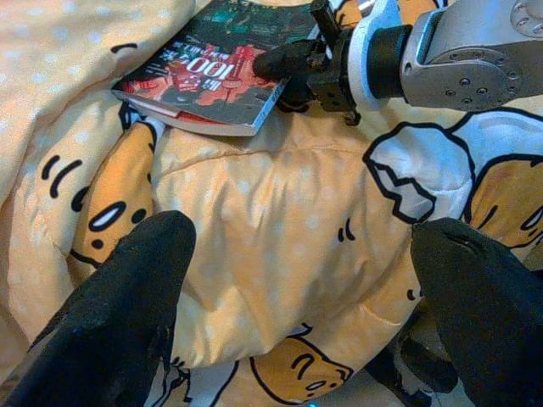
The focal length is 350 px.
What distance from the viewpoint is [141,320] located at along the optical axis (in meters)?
0.068

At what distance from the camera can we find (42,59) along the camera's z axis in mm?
281

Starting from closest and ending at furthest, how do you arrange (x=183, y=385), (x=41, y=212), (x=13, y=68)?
(x=41, y=212)
(x=13, y=68)
(x=183, y=385)

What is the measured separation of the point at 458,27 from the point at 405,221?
0.501 ft

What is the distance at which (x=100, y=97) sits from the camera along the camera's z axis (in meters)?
0.270

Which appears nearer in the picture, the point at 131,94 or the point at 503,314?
the point at 503,314

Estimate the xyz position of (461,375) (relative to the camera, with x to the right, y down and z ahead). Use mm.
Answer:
(42, 37, 76)

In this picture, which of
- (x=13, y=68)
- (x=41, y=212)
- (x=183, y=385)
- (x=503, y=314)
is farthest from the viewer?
(x=183, y=385)

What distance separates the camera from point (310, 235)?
28.4 cm

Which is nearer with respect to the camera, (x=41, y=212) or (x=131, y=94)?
(x=41, y=212)

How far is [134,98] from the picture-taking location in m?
0.286

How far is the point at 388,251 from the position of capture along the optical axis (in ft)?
1.012

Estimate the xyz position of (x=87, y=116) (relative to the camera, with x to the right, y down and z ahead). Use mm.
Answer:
(-138, -67, 256)

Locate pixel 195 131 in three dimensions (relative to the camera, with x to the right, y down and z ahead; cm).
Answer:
(-6.4, -6.3, 28.6)

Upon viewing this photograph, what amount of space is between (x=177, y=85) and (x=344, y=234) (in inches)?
7.52

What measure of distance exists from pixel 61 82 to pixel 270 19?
20.7 centimetres

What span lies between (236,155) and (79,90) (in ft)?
0.421

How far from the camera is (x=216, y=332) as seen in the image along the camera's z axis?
0.991 ft

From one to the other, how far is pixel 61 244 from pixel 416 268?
0.730 feet

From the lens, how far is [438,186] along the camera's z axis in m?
0.292

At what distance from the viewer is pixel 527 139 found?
0.314m

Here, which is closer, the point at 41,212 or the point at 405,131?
the point at 41,212

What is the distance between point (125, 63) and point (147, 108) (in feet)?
0.154
